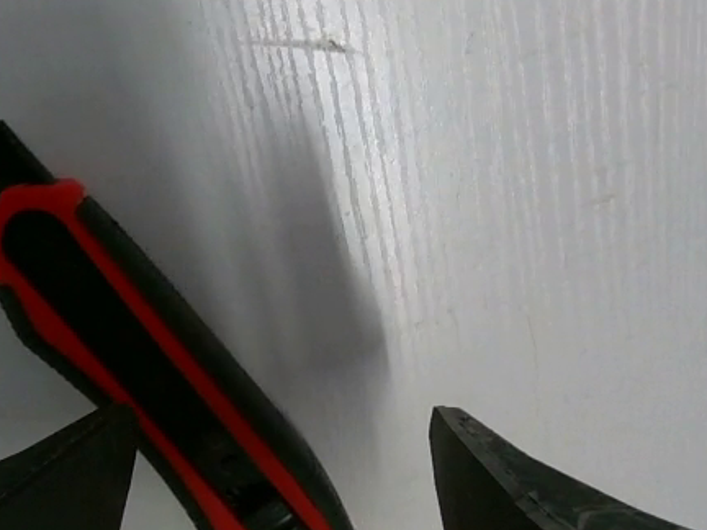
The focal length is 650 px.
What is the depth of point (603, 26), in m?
0.15
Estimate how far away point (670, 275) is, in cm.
18.2
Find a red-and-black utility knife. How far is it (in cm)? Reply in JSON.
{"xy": [89, 301], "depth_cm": 13.5}
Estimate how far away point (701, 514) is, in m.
0.23
